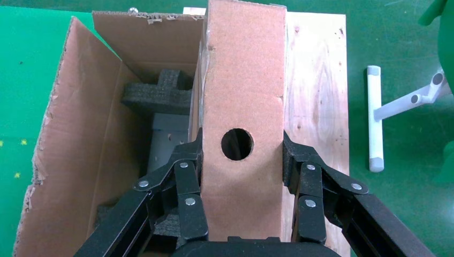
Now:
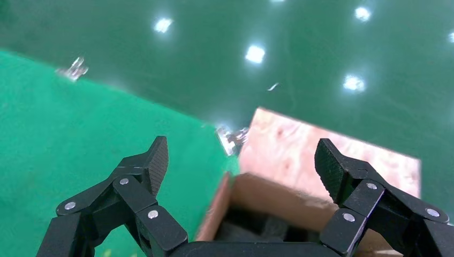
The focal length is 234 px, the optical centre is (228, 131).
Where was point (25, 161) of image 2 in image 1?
out of view
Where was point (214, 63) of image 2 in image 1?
out of view
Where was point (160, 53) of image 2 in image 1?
out of view
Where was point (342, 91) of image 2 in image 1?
out of view
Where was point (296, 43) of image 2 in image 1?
out of view
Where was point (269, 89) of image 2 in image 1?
out of view
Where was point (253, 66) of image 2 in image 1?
out of view
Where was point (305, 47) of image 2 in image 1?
out of view
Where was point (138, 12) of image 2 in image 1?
out of view
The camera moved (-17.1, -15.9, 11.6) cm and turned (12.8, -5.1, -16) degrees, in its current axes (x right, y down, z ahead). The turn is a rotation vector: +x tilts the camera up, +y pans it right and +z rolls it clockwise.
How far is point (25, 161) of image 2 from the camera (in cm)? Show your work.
Same point in image 1: out of view, so can't triangulate
Depth ≈ 51.2 cm
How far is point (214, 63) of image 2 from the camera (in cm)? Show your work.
Same point in image 1: out of view, so can't triangulate
Depth ≈ 61.3 cm
